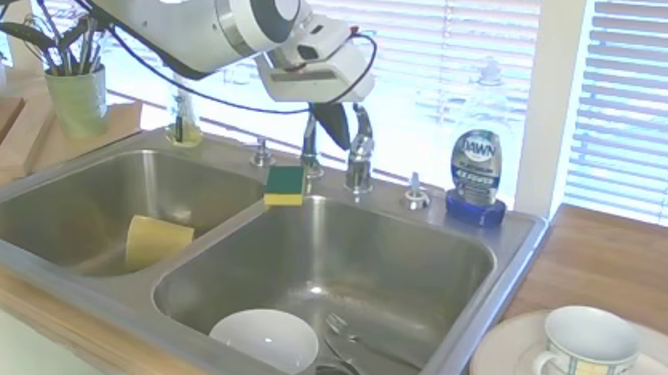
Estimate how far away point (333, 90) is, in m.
0.87
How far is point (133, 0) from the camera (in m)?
0.64
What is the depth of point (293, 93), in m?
0.94
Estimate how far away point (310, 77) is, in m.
0.89
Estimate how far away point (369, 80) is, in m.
0.84
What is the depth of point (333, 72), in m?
0.85
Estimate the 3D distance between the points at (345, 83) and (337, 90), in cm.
2.4
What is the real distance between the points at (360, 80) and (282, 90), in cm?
15.8
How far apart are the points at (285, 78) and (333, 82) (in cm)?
10.0
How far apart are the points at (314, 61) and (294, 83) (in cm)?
8.6
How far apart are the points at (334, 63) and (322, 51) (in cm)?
2.3
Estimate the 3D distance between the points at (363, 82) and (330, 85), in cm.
5.2
